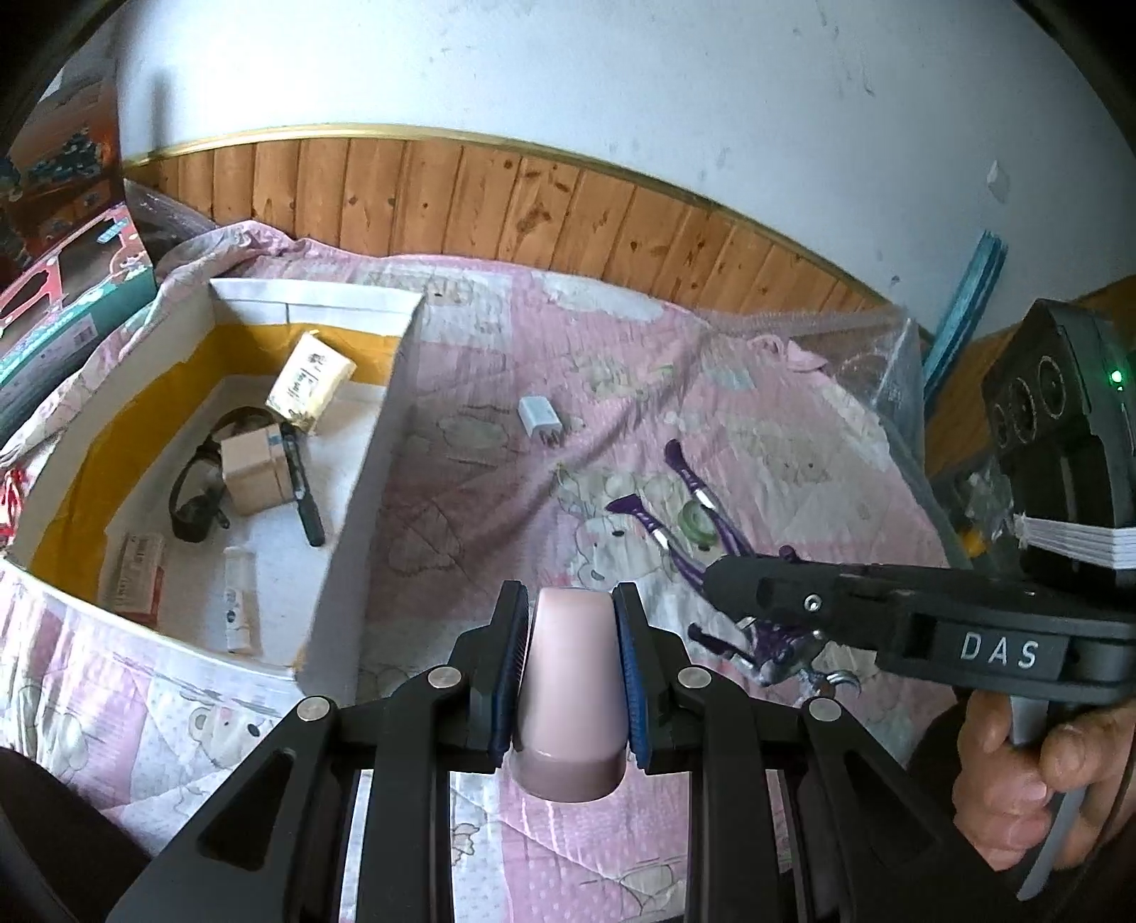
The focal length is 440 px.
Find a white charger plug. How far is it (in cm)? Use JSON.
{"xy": [538, 419], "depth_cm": 41.9}
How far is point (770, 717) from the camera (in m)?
0.069
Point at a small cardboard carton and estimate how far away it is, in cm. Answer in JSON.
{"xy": [254, 473], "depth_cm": 25.6}
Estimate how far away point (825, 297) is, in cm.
73.3
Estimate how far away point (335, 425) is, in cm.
36.1
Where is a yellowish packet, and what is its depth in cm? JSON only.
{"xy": [311, 377], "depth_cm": 32.1}
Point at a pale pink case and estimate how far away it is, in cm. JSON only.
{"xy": [572, 700], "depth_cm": 8.1}
